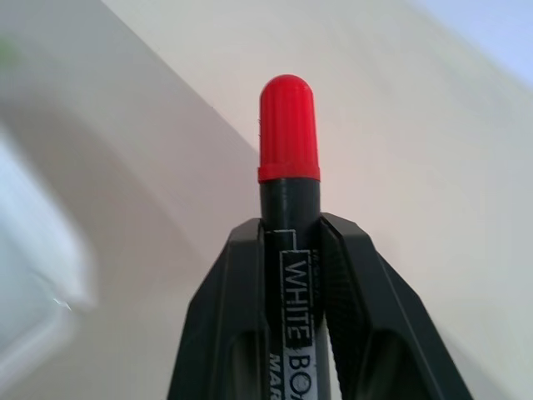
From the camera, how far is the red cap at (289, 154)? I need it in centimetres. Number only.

8.9

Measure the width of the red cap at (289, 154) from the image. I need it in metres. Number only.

0.016

